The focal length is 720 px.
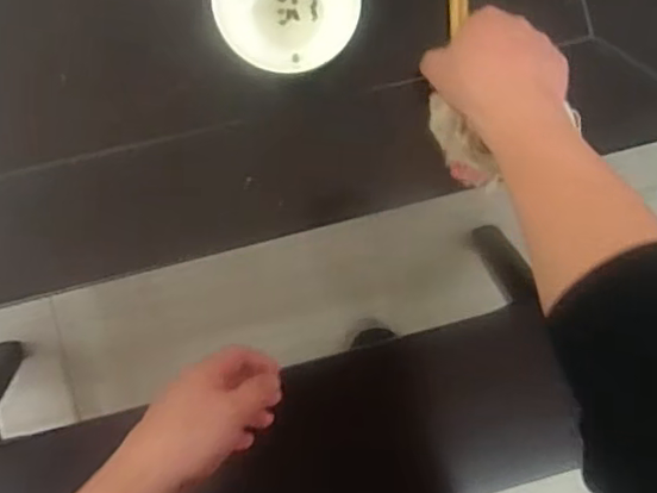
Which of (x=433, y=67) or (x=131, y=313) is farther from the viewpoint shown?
(x=131, y=313)

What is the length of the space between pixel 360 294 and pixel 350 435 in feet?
1.107

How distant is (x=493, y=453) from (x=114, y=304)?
75.2 centimetres

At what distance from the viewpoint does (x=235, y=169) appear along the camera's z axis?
0.610 metres

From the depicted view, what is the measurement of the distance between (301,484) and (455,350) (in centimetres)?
31.0

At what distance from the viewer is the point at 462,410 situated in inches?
41.71

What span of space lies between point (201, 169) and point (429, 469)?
2.153 feet

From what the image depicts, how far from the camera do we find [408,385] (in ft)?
3.605

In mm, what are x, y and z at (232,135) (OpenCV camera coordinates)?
(-79, -92, 605)

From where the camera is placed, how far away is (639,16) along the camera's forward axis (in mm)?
605

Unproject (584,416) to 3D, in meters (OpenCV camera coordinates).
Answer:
(0.149, 0.099, 0.411)

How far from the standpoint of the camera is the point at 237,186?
613 millimetres

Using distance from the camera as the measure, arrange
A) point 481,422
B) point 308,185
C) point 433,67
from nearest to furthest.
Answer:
point 433,67
point 308,185
point 481,422

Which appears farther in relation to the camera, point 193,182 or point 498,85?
point 193,182

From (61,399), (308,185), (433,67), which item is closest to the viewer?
(433,67)

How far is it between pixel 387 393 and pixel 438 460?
0.406 ft

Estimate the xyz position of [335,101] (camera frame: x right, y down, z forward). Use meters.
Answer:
(0.006, -0.121, 0.602)

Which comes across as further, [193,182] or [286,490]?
[286,490]

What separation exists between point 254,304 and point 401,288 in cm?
29.0

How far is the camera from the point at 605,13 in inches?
24.39

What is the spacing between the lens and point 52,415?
1316 millimetres

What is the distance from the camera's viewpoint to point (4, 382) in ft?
4.156

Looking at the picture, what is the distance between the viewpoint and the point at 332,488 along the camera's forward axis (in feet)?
3.639
